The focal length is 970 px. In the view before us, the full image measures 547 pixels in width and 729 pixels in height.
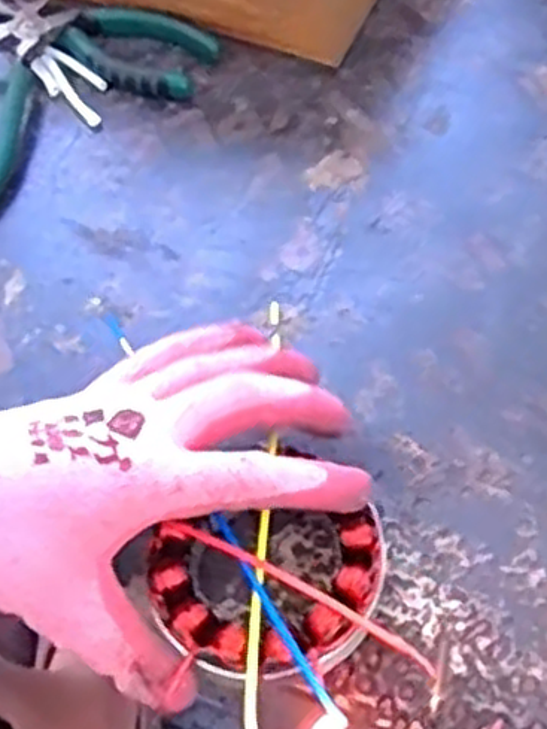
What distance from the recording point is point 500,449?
40.5 centimetres

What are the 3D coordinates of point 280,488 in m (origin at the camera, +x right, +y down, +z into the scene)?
(0.003, 0.043, 0.340)

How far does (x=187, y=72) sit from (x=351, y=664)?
334mm

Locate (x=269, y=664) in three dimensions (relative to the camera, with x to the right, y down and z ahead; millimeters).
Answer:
(-1, 103, 337)

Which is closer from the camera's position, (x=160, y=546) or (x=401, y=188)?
(x=160, y=546)

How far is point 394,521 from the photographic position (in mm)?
392

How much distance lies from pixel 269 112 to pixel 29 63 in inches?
5.25

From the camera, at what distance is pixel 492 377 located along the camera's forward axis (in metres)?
0.424

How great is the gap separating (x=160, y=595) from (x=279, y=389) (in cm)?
8.6

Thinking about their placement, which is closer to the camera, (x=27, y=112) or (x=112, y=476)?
(x=112, y=476)

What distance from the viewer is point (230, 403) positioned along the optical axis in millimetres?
358

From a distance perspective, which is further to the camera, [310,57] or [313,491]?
[310,57]

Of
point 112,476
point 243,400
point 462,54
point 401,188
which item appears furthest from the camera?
point 462,54

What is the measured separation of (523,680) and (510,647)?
0.013 metres

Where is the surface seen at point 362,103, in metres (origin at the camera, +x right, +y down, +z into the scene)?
(0.049, -0.143, 0.521)

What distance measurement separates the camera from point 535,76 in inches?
20.48

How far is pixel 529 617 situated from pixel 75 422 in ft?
0.605

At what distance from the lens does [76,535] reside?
1.063 ft

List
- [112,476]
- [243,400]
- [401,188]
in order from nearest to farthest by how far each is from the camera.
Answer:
[112,476], [243,400], [401,188]

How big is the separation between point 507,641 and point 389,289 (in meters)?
0.172

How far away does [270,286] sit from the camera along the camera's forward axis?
0.460 m

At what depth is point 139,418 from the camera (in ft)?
1.135

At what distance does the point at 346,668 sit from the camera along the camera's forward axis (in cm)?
36.4
